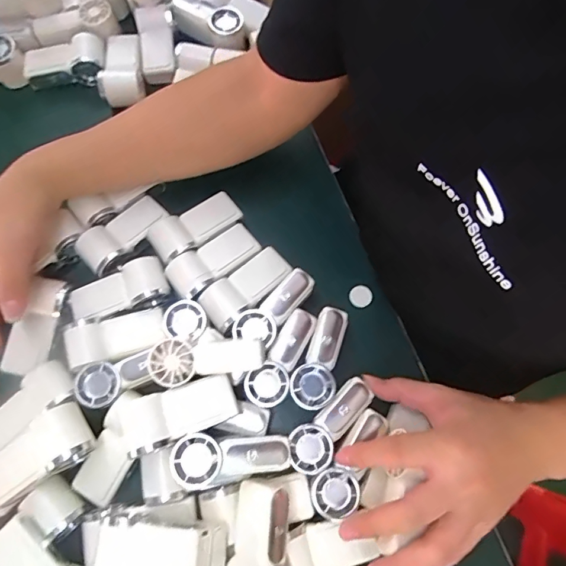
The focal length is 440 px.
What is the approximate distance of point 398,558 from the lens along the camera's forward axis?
319 mm

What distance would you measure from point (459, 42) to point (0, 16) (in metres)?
0.477

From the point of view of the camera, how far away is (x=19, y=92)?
0.509 m

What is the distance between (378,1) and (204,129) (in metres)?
0.179

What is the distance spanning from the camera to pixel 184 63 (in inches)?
19.47

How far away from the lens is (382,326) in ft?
1.473

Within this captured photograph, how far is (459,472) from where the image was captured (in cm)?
32.4

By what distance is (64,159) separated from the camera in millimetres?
381

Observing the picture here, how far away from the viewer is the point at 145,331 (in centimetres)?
41.6

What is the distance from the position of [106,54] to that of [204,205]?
223 mm

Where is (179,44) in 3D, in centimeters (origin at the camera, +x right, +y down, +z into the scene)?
(-11.5, -26.5, 48.9)

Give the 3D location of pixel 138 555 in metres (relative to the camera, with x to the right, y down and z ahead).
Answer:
(-0.106, 0.200, 0.323)

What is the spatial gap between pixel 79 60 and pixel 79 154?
0.175 metres

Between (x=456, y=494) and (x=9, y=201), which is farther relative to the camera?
(x=9, y=201)

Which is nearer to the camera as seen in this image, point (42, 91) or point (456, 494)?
point (456, 494)

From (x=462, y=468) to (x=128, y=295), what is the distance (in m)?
0.321

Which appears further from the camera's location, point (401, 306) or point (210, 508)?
point (401, 306)

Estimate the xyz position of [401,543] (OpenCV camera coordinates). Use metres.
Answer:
(0.087, 0.192, 0.324)

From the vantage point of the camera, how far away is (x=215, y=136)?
41.7 cm

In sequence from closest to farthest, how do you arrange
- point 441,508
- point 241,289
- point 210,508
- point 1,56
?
point 441,508 → point 210,508 → point 241,289 → point 1,56

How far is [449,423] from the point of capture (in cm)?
34.4

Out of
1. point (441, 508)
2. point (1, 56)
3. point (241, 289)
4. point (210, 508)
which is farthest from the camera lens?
point (1, 56)

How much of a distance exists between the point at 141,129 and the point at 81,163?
60 mm
